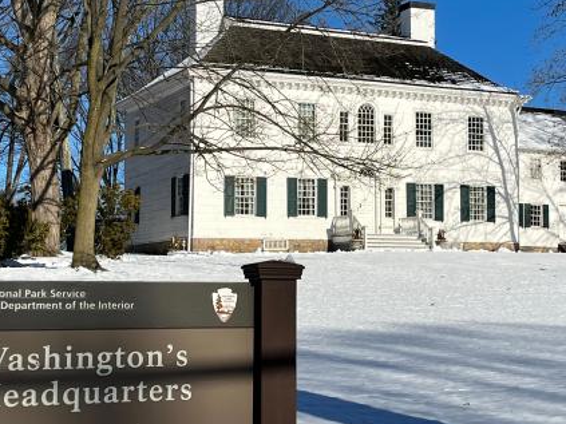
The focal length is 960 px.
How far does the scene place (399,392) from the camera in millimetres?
9349

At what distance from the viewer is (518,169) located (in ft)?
124

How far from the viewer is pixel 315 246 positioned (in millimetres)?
33473

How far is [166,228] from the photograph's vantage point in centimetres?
3446

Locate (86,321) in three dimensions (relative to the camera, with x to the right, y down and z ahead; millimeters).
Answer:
(-923, 516, 4533)

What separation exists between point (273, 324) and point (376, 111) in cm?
3057

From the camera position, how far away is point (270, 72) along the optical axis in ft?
108

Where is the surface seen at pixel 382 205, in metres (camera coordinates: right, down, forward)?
(3.56, -0.24, 34.26)

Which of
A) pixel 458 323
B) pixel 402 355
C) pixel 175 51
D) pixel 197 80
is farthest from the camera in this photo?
pixel 197 80

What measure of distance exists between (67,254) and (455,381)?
15.5 meters

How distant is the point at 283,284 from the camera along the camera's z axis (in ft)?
16.2

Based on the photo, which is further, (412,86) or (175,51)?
(412,86)

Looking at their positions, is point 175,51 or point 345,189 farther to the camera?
point 345,189

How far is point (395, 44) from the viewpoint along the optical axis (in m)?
38.4

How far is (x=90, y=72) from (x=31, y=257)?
4493 mm

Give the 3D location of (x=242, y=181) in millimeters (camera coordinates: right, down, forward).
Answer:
(-1348, -1036, 32289)

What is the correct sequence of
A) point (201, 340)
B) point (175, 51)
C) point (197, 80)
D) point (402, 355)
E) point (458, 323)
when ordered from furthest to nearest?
1. point (197, 80)
2. point (175, 51)
3. point (458, 323)
4. point (402, 355)
5. point (201, 340)

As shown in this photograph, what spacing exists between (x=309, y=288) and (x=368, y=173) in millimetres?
2705

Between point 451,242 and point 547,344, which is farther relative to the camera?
point 451,242

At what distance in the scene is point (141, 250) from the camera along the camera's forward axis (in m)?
37.2

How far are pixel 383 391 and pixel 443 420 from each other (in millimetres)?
1559

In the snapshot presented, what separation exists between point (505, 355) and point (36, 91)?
46.1ft

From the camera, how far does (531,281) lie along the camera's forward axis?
72.6 ft
